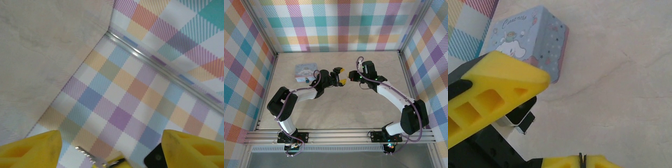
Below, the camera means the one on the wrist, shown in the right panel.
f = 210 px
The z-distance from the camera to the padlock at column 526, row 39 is 38.3 cm.
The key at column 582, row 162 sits 8.1 cm from the camera.
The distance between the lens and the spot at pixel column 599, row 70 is 34.6 cm.
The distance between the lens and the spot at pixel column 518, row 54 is 38.6 cm.
